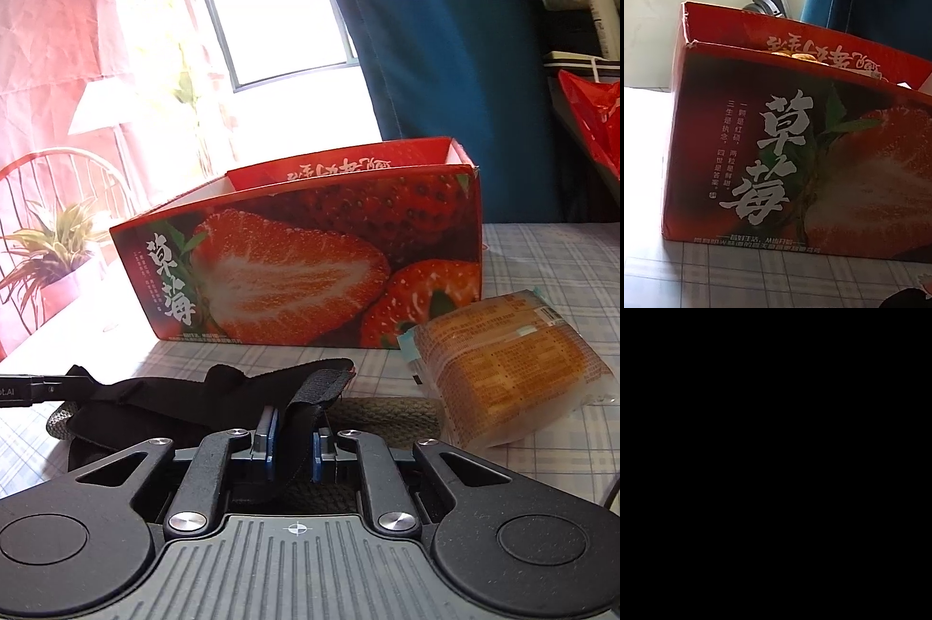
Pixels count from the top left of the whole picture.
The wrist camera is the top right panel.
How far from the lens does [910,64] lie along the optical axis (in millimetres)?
480

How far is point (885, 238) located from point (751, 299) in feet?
0.376

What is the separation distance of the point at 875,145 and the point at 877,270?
99mm

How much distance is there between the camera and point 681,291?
0.728 feet

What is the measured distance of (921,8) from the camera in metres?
0.571

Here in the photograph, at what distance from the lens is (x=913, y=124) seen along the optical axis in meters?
0.251

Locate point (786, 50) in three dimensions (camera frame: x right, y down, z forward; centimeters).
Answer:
(1.2, -11.5, 44.4)

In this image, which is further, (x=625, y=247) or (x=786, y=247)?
(x=786, y=247)

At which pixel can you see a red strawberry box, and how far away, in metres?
(835,162), 0.253 metres

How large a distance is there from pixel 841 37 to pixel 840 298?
0.301 m

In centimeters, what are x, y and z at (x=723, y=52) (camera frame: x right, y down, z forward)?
(-2.7, -5.4, 21.0)

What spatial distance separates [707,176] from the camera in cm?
24.2

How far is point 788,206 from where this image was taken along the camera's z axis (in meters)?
0.263

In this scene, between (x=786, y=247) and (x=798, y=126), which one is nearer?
(x=798, y=126)

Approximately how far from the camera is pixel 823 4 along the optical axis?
59.6 cm

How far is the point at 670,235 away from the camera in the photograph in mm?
256

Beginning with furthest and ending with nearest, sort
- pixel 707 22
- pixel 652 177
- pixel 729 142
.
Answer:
pixel 707 22, pixel 652 177, pixel 729 142

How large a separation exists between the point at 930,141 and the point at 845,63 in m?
0.226
